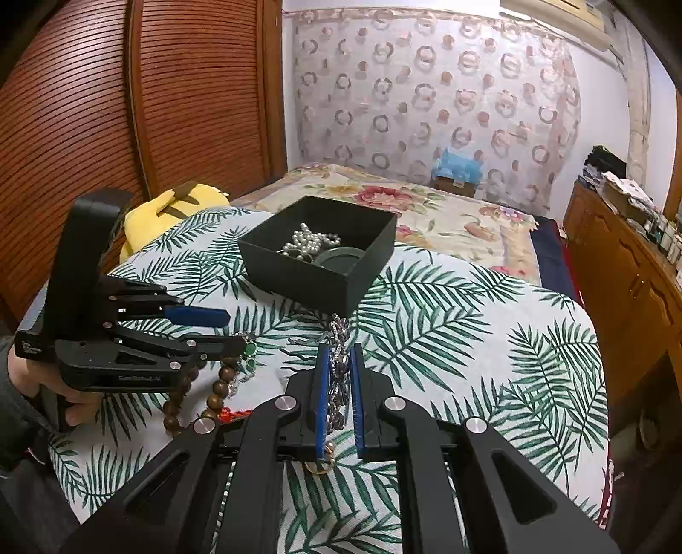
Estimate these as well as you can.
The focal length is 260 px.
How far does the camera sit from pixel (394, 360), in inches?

About 8.3 inches.

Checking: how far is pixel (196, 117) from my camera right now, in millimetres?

Roughly 778 millimetres.

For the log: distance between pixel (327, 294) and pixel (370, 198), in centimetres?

My estimate is 103.2 centimetres.

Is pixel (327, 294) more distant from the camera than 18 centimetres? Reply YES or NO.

YES.

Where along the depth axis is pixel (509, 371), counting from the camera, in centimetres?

Approximately 19.1 centimetres.

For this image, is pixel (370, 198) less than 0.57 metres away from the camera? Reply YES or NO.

NO.

